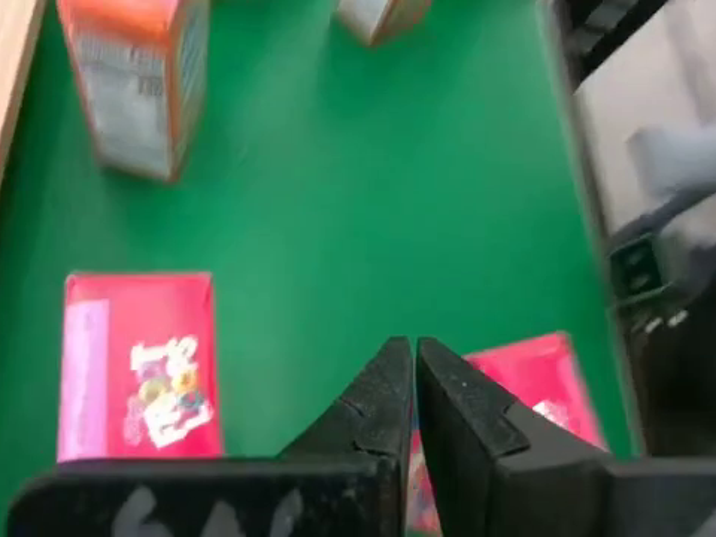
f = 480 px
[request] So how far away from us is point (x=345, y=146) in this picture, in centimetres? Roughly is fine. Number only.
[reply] 34
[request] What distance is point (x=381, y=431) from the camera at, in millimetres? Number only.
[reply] 64
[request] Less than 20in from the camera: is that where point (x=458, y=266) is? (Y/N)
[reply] Y
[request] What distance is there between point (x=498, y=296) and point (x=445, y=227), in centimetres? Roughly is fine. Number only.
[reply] 6
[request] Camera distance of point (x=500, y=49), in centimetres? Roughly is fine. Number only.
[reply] 44
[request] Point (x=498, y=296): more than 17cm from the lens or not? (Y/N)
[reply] Y
